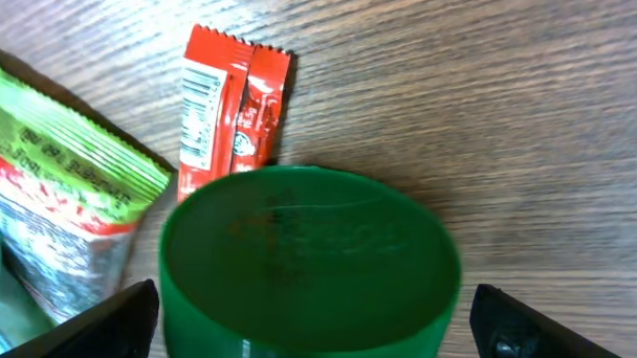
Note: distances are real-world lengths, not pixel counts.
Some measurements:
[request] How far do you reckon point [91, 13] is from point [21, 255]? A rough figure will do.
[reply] About 11 cm.
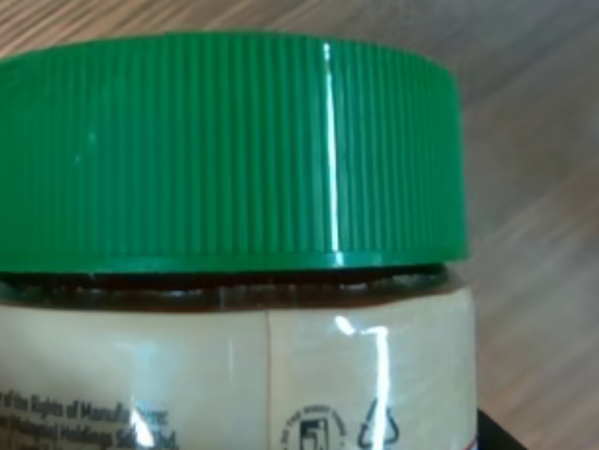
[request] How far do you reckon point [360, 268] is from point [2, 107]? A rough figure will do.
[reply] About 4 cm.
